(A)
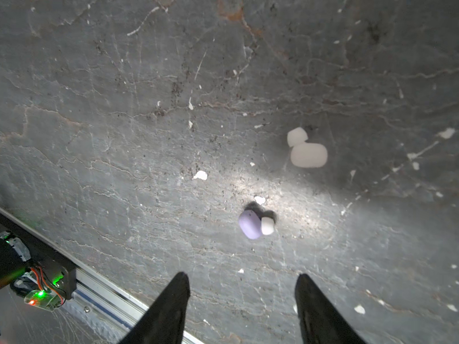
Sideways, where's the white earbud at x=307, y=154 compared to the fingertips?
right by 4.0 centimetres
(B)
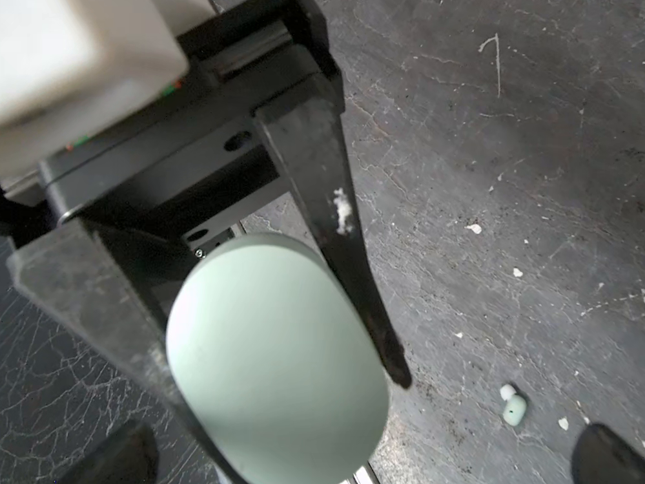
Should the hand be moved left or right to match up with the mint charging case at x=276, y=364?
left
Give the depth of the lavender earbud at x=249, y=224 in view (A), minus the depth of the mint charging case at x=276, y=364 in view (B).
4.6 centimetres
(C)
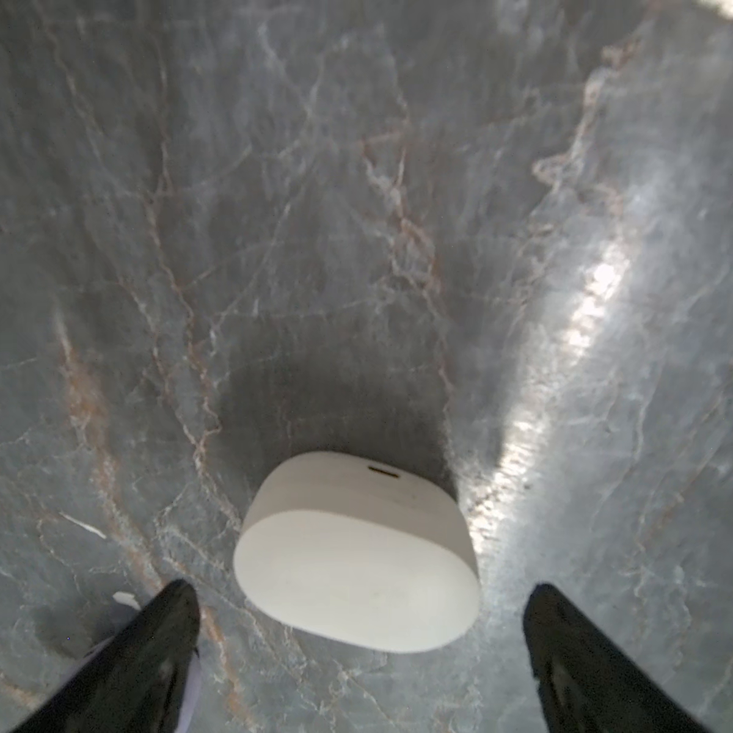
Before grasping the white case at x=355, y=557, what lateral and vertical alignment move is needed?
left by 0.1 centimetres, up by 1.1 centimetres
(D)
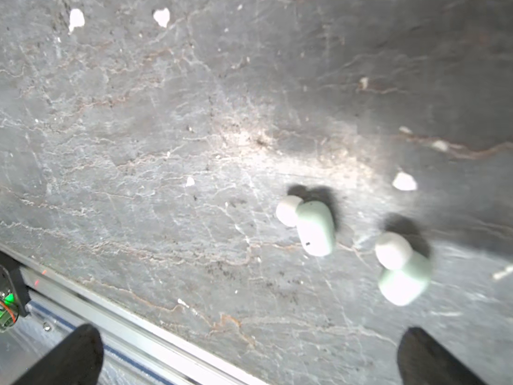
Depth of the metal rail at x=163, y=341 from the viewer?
23.9 centimetres
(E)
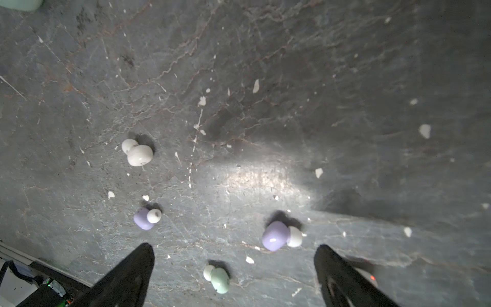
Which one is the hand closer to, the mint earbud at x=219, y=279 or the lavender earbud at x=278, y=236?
the lavender earbud
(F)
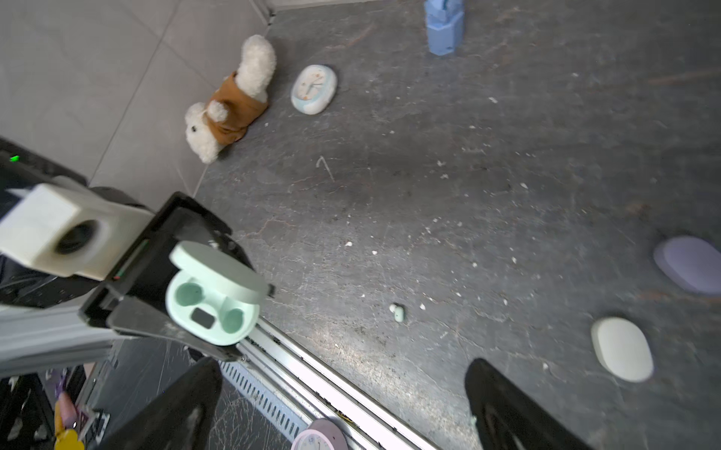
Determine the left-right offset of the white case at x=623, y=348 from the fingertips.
right by 30.8 centimetres
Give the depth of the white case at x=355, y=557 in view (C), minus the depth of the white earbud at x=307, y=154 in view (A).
-2.4 centimetres
